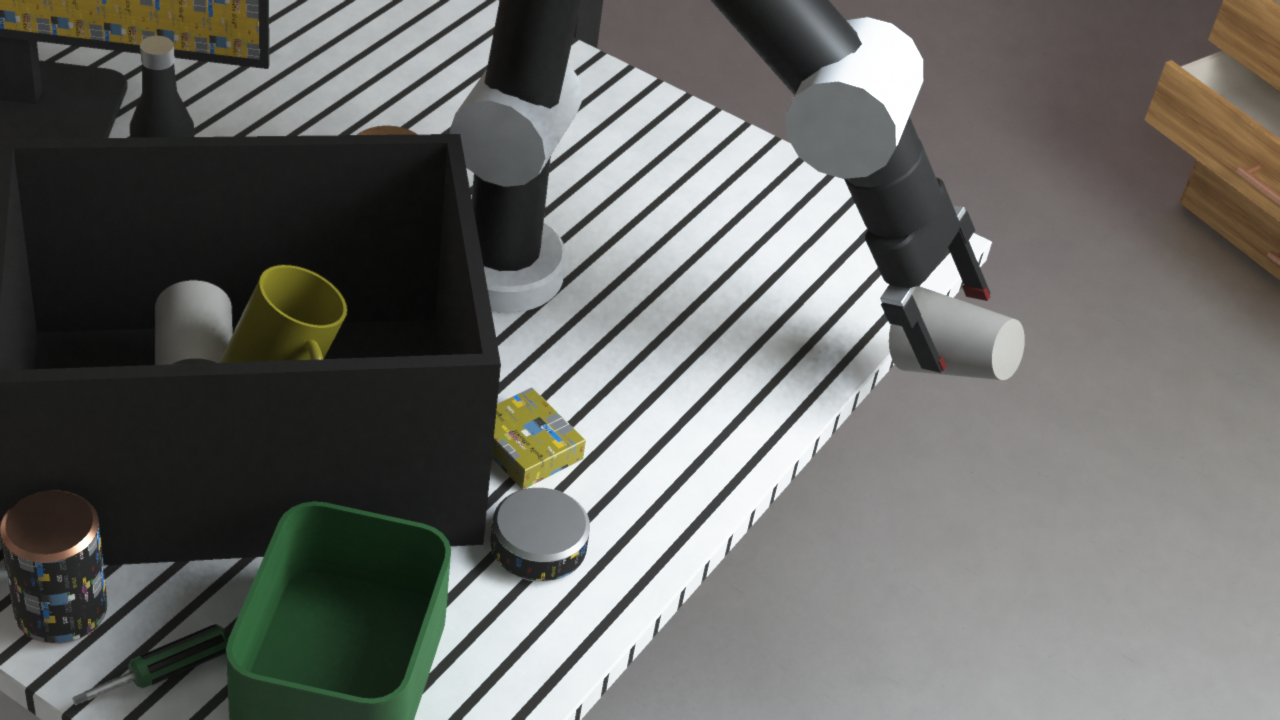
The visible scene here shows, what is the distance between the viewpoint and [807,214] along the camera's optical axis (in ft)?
6.87

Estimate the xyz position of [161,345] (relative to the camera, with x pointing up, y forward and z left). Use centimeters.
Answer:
(1.3, 171.1, 42.0)

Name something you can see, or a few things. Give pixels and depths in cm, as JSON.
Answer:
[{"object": "bin", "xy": [339, 618], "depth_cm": 162.6}, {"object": "can", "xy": [54, 566], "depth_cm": 150.8}]

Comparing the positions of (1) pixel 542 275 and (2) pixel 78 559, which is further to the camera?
(1) pixel 542 275

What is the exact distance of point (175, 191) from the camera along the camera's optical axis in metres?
1.74

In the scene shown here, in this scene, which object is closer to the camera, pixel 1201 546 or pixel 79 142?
pixel 79 142

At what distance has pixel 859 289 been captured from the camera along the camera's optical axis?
79.36 inches

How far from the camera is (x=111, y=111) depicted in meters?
2.06

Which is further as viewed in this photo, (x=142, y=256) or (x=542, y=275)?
(x=542, y=275)

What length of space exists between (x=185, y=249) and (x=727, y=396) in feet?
1.73

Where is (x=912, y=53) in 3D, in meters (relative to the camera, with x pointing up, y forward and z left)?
(0.256, 1.631, -0.228)

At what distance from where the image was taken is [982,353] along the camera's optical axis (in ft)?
5.86

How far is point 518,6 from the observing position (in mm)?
1708

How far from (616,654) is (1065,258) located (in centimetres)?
164.9

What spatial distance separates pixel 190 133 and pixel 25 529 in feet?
1.58

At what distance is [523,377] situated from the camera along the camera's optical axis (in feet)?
6.11

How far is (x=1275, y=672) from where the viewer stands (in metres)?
2.51

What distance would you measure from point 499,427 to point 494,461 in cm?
3.2
